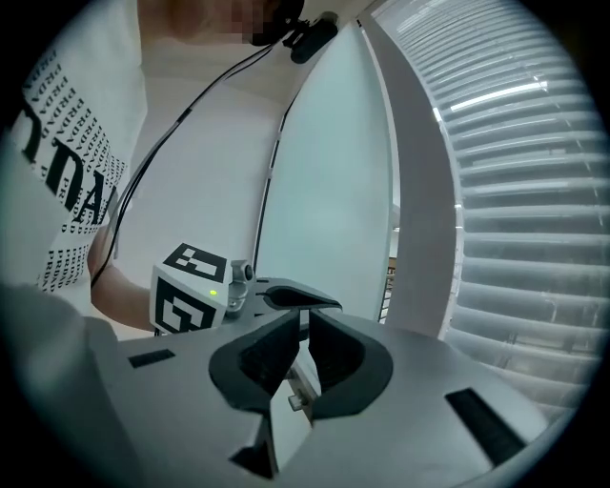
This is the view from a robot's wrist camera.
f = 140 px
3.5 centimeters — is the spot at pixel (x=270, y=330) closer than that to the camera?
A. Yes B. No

B

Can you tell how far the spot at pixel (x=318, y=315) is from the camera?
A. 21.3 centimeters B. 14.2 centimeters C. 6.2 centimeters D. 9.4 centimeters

D

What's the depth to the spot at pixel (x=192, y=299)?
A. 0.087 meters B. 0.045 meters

A

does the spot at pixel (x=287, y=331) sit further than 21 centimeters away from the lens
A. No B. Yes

A

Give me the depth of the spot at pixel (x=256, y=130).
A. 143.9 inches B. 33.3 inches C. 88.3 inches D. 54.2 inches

B

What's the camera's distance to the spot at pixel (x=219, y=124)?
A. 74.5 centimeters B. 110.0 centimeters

A

